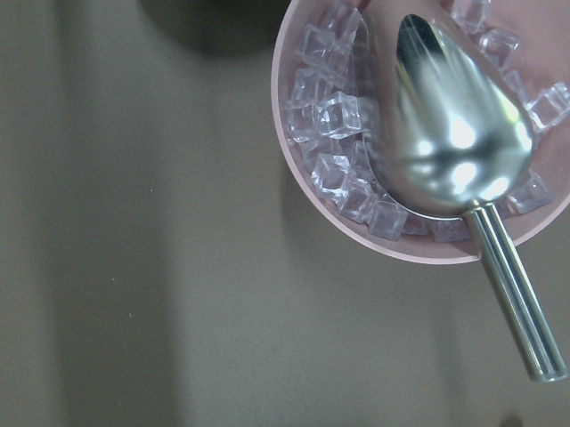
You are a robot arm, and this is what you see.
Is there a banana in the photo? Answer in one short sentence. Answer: No, there is no banana in view.
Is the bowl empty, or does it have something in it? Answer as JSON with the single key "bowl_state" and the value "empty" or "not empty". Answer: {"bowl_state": "not empty"}
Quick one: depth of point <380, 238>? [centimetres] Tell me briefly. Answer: Roughly 25.5 cm from the viewpoint.
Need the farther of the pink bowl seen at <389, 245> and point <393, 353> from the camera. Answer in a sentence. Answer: Point <393, 353> is the more distant one.
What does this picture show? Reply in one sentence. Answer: A shiny metal scoop rests in a pink bowl of clear, ice-like cubes on a plain greyish surface.
